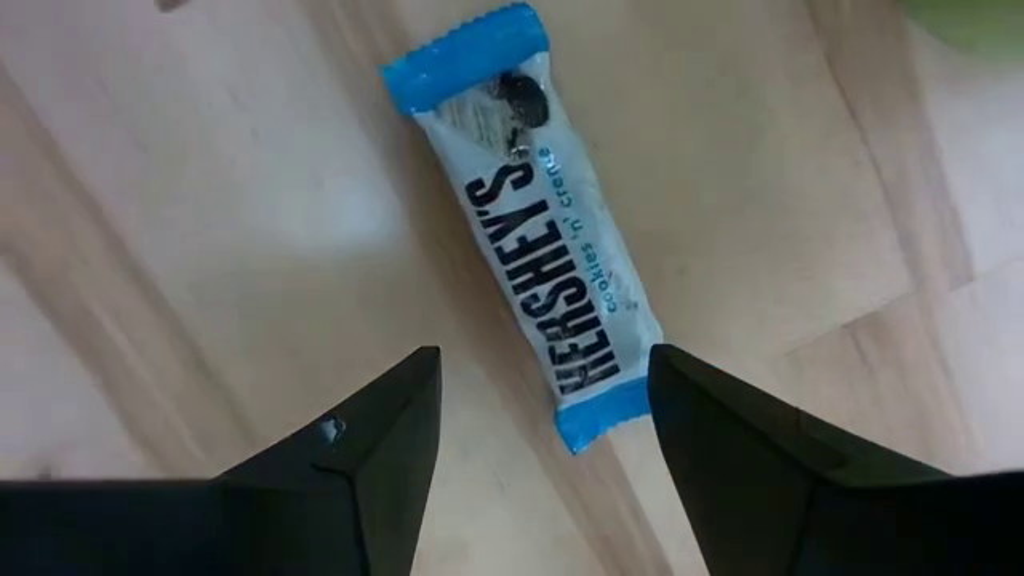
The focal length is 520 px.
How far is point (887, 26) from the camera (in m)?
0.118
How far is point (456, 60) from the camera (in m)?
0.104
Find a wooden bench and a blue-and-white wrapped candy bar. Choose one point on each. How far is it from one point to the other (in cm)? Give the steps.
Wooden bench: at (194, 274), depth ≈ 11.5 cm
Blue-and-white wrapped candy bar: at (536, 224), depth ≈ 10.9 cm
Gap in the image plane ≈ 7.6 cm
Depth gap = 11.5 - 10.9 = 0.6 cm
Total distance = √(gap in the image plane² + depth gap²) = √(7.6² + 0.6²) = 7.6 cm
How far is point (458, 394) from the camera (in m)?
0.125
